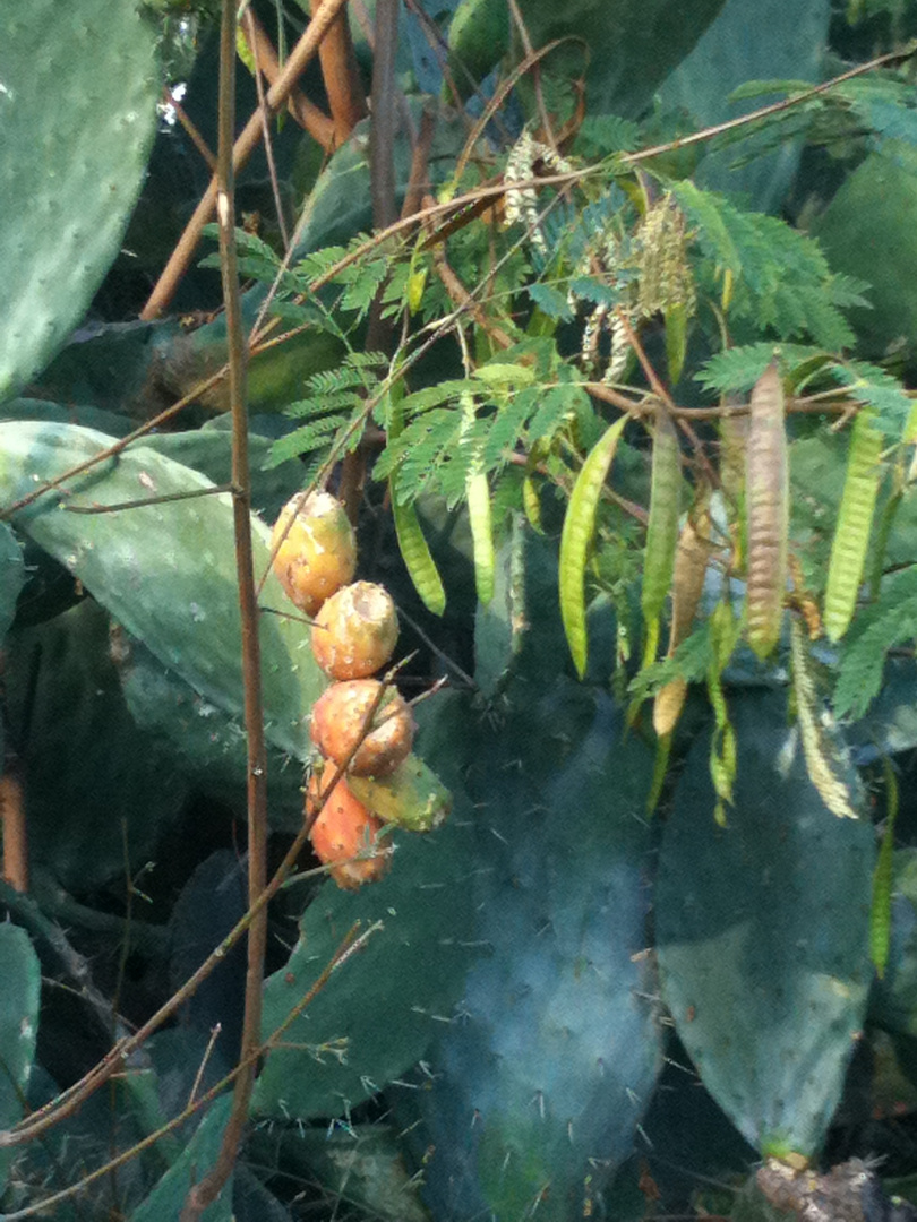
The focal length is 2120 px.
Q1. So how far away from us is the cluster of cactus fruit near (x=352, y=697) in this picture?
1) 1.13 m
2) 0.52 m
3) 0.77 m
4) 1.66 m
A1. 1) 1.13 m

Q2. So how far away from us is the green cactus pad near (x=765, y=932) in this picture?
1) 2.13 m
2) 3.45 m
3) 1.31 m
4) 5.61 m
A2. 3) 1.31 m

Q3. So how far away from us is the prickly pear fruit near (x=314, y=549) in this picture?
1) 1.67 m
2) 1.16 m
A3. 2) 1.16 m

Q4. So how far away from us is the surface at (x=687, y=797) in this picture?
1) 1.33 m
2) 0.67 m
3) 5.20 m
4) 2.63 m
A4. 1) 1.33 m

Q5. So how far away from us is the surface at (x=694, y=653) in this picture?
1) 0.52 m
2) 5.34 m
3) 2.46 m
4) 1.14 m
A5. 4) 1.14 m

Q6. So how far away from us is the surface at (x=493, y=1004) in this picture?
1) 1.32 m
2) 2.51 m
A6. 1) 1.32 m

